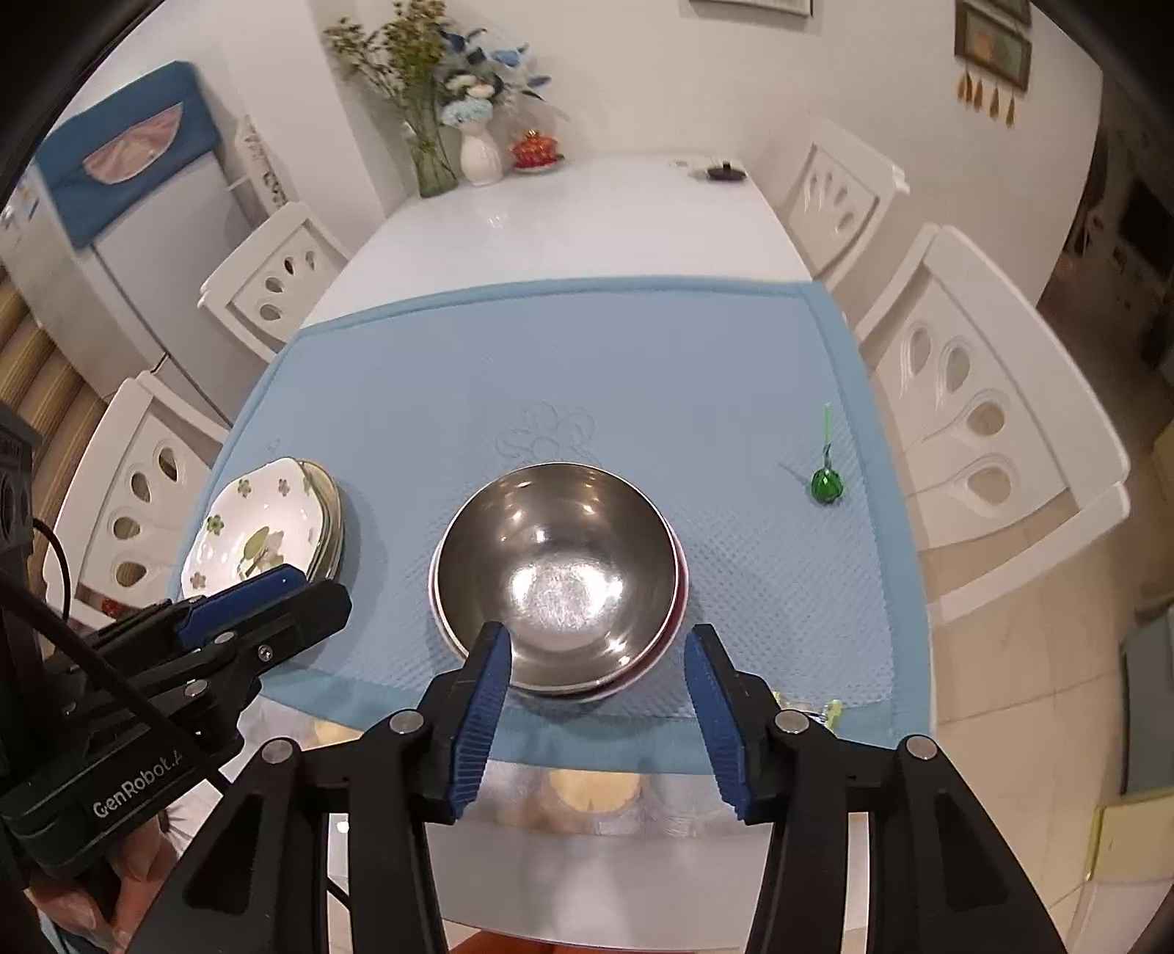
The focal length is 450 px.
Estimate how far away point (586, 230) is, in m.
0.590
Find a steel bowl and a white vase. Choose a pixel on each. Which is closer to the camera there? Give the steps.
Steel bowl: pixel (556, 551), depth ≈ 24.8 cm
White vase: pixel (478, 150), depth ≈ 69.9 cm
Comparison: 24.8 < 69.9
Closer: steel bowl
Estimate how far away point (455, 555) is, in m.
0.226
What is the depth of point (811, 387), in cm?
38.1
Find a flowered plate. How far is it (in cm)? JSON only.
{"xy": [266, 521], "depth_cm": 35.2}
